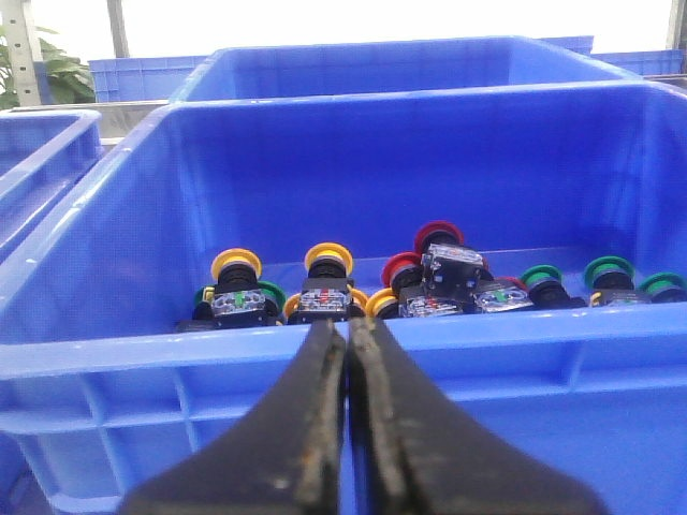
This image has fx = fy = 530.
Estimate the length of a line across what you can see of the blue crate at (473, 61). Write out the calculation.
Real size ≈ 42.7 cm
Opposite edges: (190, 75), (585, 58)
Size in pixels = sqrt((585 - 190)^2 + (75 - 58)^2) = 395 px
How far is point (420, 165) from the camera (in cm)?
47.0
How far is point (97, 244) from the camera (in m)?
0.28
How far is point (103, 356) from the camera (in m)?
0.17
